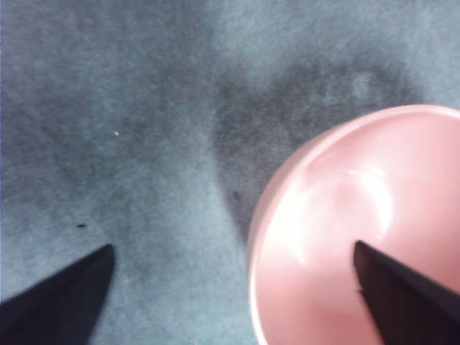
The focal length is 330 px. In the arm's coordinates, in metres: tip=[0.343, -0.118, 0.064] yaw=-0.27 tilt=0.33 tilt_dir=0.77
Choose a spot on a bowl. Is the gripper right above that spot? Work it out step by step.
Bowl: at (376, 181)
Where the gripper would land: (238, 251)
Gap right in the image ≈ 0.081 m
Gap up in the image ≈ 0.021 m
Image right, in the arm's axes = (cos(yaw), sin(yaw)) = (cos(-0.27), sin(-0.27)) = (0.964, -0.267)
Image up, in the arm's axes = (-sin(yaw), cos(yaw)) = (0.267, 0.964)
Move = gap right × image right + gap up × image up = 0.081 × (0.964, -0.267) + 0.021 × (0.267, 0.964) = (0.084, -0.001) m
Goal = tip + move = (0.343, -0.118) + (0.084, -0.001) = (0.427, -0.119) m
Length of the move = √(0.084² + (-0.001)²) = 0.084 m
Lined up (within 0.02 m)? 0.084 ≥ 0.02, so no
